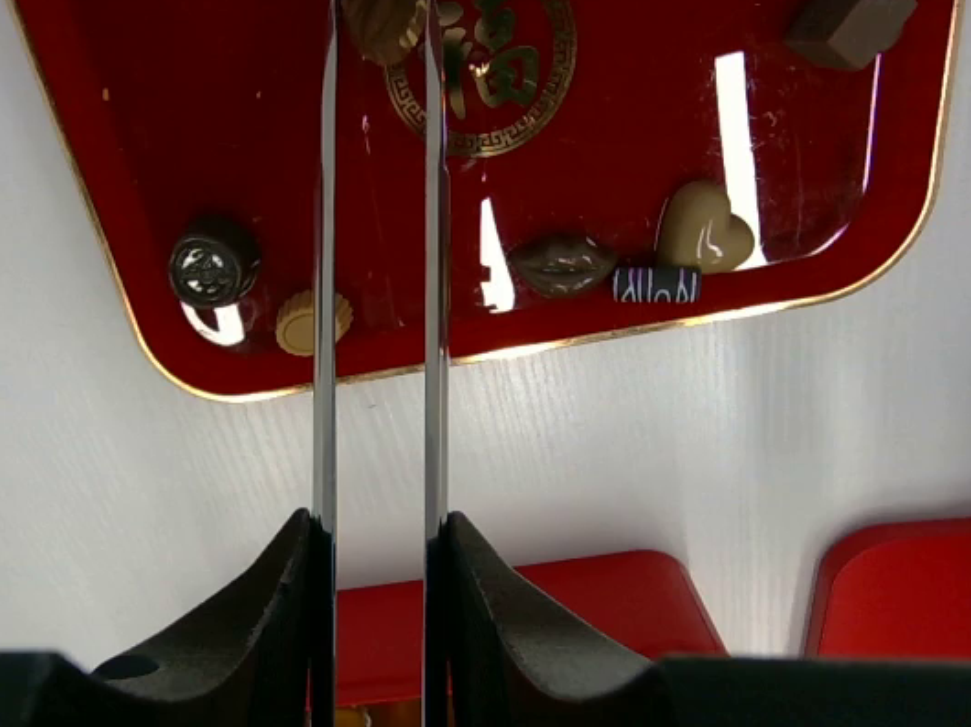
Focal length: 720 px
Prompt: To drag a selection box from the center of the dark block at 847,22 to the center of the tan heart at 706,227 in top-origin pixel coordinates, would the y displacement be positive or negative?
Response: positive

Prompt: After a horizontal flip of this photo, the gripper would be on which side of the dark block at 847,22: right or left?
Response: right

